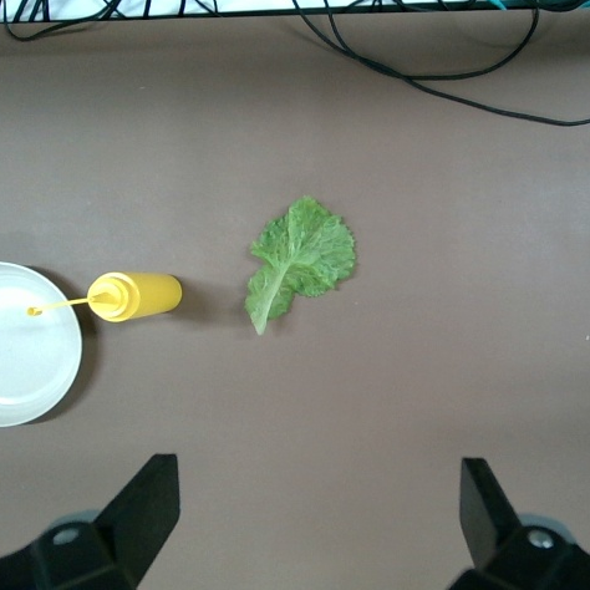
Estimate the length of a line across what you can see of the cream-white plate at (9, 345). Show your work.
Real size: about 19.2 cm
Edge pixels: (18, 265), (18, 425)
Apparent size = 425 - 265 = 160 px
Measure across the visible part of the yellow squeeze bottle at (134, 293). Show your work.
Real size: about 4.7 cm
Edge pixels: (134, 273), (134, 318)
Apparent size = 318 - 273 = 45 px
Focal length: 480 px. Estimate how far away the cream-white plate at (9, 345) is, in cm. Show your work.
Depth = focal length * real size / apparent size = 480 * 19.2 / 160 = 57.6 cm
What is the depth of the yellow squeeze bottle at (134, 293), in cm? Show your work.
Depth = focal length * real size / apparent size = 480 * 4.7 / 45 = 50.1 cm
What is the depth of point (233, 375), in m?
0.606
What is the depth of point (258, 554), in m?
0.611
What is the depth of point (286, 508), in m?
0.611
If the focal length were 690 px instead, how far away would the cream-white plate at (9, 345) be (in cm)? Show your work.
Depth = focal length * real size / apparent size = 690 * 19.2 / 160 = 82.8 cm
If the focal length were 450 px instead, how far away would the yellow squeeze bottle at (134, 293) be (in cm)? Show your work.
Depth = focal length * real size / apparent size = 450 * 4.7 / 45 = 47.0 cm
